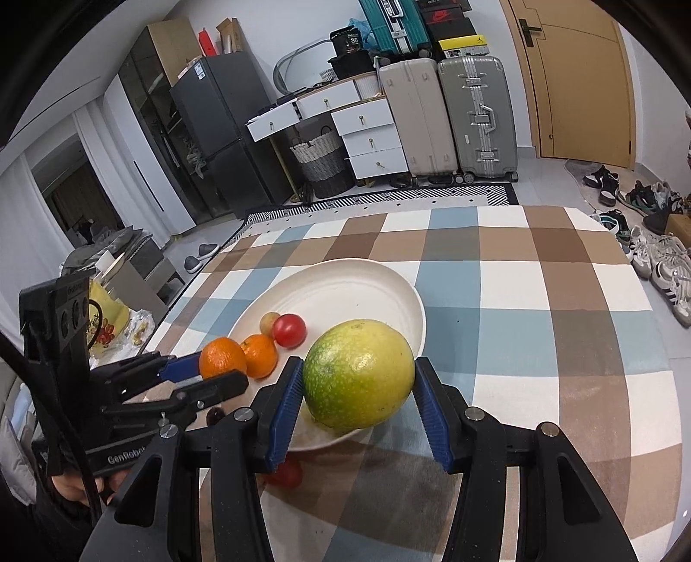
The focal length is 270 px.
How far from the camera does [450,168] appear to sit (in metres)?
1.495

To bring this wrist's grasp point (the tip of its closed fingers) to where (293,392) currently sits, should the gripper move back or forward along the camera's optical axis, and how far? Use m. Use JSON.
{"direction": "back", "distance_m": 0.031}

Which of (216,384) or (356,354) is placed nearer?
(356,354)

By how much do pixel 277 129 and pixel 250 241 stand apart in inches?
61.39

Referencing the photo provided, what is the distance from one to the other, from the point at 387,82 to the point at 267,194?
4.428 feet

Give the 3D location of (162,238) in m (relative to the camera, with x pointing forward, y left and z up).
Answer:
(3.010, 2.853, 0.881)

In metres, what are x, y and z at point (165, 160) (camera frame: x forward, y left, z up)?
(2.164, 2.250, 1.620)

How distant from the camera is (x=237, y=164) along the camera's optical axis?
74.61 inches

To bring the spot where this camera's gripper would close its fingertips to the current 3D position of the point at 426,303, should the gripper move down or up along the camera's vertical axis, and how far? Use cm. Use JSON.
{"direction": "up", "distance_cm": 3.2}

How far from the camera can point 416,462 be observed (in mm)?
165

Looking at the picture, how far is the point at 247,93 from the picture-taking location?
1.591m

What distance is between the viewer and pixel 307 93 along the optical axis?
4.510ft

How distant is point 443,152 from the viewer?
143.0 cm

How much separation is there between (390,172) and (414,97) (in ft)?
1.893

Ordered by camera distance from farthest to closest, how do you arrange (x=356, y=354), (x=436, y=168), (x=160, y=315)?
(x=436, y=168) → (x=160, y=315) → (x=356, y=354)

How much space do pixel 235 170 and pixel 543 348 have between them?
2.443 m

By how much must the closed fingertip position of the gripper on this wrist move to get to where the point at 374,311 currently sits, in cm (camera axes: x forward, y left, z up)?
(14.9, -1.6, 2.3)

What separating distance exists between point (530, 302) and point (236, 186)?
97.77 inches

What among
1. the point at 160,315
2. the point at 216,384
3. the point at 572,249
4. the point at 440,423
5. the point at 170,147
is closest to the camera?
the point at 440,423

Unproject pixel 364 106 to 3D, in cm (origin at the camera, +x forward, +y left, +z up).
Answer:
(133.7, -4.0, 120.3)

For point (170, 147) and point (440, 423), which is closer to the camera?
point (440, 423)

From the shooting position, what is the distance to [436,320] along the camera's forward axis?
9.84 inches

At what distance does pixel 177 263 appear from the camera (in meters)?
2.261

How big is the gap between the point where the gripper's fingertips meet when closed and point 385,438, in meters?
0.094

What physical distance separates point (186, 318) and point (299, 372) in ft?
1.360

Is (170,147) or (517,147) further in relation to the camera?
(170,147)

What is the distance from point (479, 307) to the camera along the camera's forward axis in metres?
0.244
